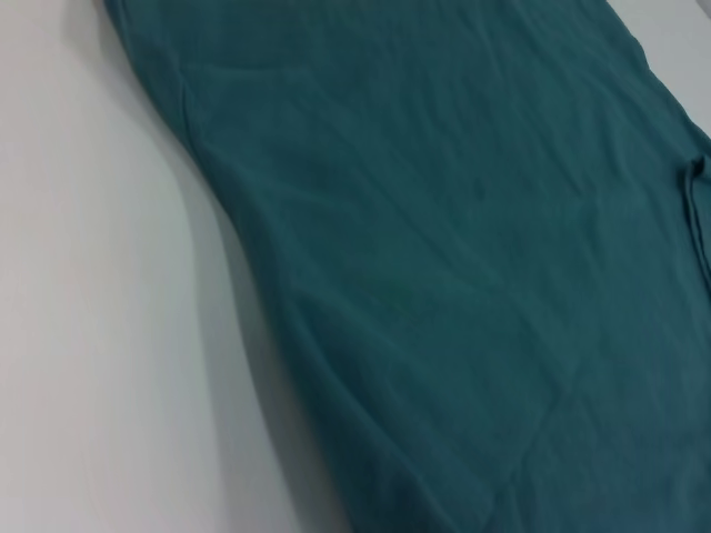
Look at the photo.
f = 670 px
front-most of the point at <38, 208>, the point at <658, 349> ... The point at <38, 208>.
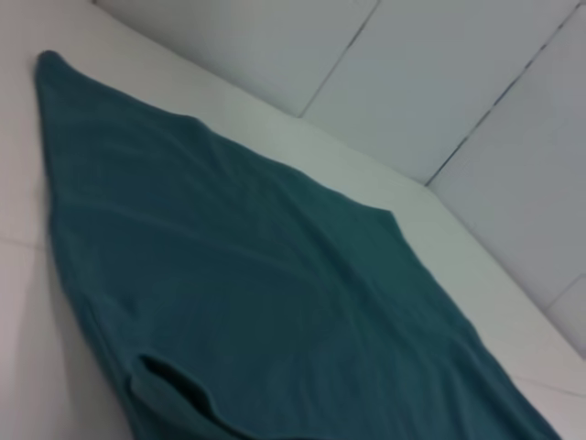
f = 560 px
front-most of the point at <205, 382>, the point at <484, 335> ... The point at <205, 382>.
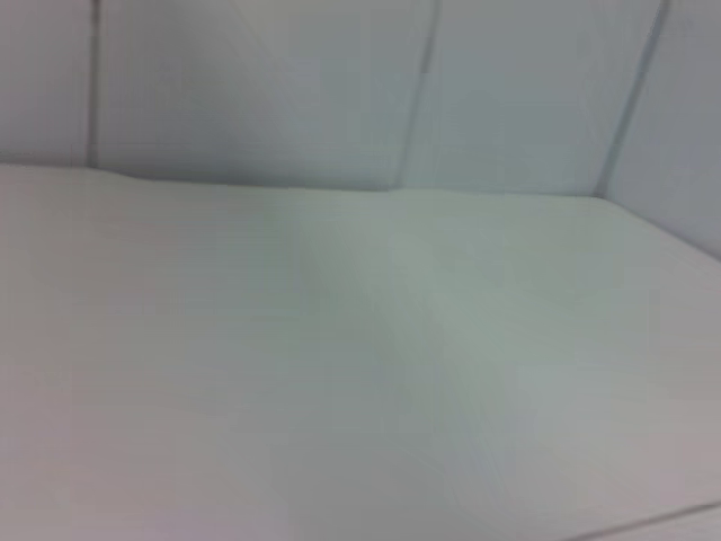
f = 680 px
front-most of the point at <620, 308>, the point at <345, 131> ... The point at <620, 308>.
